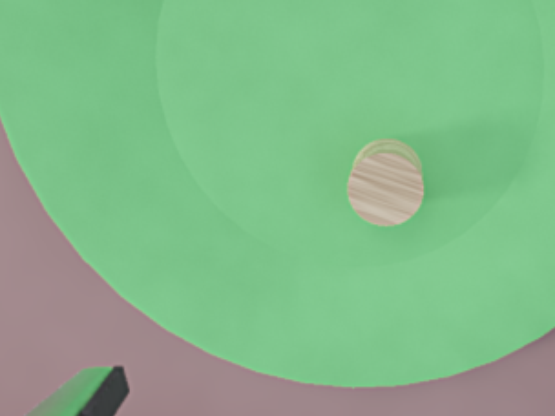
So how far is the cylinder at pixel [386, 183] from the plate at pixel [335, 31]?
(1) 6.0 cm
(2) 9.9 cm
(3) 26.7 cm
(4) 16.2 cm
(1)
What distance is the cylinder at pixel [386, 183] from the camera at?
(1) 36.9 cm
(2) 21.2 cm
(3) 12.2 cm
(2)
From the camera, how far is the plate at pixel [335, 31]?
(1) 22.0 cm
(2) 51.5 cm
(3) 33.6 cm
(1)
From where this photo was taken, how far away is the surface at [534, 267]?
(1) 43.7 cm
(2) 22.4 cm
(2)
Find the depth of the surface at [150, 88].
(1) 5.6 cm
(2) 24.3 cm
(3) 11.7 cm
(2)
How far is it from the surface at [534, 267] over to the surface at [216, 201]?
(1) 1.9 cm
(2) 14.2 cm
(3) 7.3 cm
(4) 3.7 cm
(2)
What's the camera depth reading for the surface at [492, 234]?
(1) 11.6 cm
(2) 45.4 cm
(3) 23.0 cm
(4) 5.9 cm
(3)
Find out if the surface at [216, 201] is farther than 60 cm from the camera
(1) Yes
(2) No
(2)
